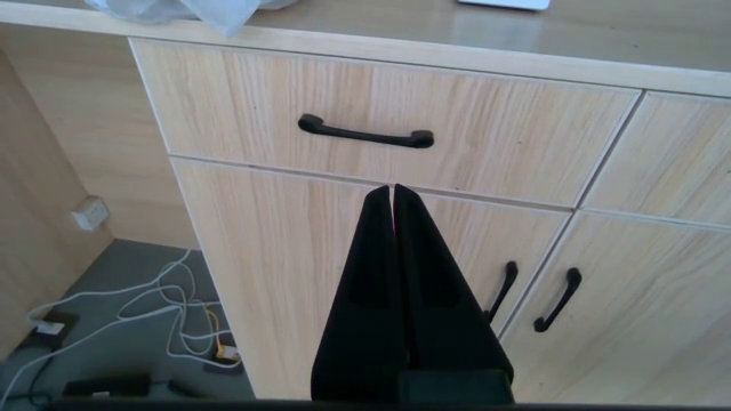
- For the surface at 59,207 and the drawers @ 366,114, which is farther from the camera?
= surface at 59,207
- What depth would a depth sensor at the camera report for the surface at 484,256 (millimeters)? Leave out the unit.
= 427
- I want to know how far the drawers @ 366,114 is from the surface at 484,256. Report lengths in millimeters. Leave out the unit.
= 215
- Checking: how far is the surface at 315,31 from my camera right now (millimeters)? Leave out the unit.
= 285
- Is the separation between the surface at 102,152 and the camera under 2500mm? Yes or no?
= yes
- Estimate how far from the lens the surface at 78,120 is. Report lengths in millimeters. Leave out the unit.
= 1005
